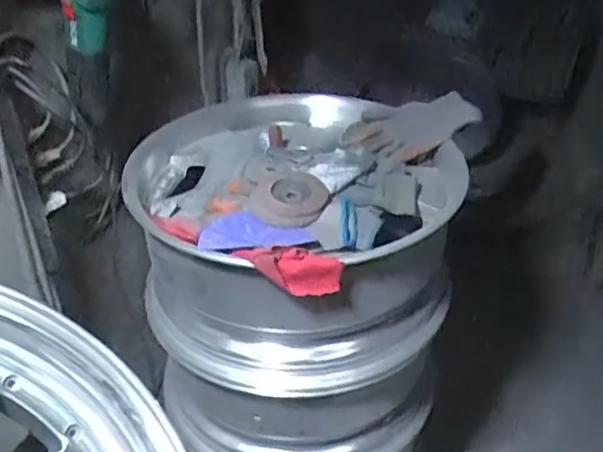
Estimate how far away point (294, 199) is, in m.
0.84
